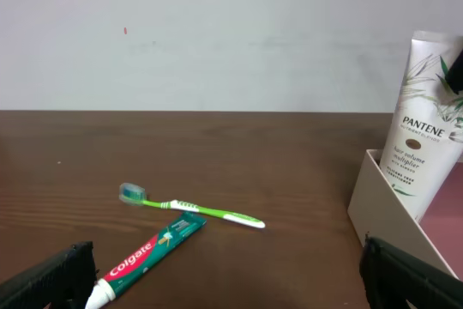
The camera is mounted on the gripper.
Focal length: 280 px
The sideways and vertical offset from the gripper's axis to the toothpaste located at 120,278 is 9 centimetres to the left and 14 centimetres down.
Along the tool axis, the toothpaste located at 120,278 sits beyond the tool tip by 11 centimetres.
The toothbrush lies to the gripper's left.
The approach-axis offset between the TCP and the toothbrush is 23 centimetres.
